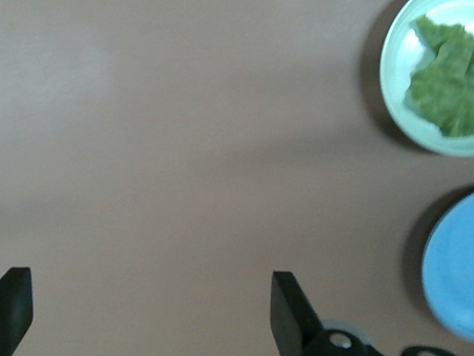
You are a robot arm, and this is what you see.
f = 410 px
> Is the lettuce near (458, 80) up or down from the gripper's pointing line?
Up.
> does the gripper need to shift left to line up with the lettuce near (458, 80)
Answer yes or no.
No
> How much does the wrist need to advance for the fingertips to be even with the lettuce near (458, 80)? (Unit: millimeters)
Roughly 280 mm.
